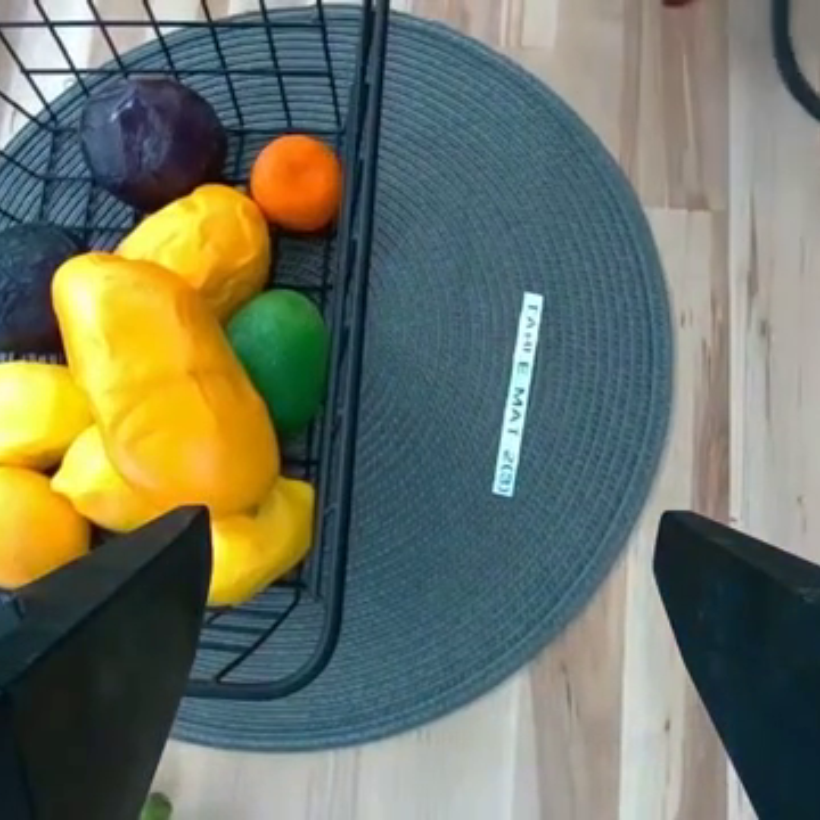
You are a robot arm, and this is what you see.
[request] After a vertical flip of this frame, where would the yellow lemon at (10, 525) appear: right or left?
[reply] left
[request] If you swept your eyes up from the bottom edge of the picture, which of the yellow lemon or the green fruit at (274, 329) would you come to first?
[reply] the yellow lemon
[request] If you stood facing the lens, would the yellow lemon be on your right compared to the green fruit at (274, 329)?
[reply] yes
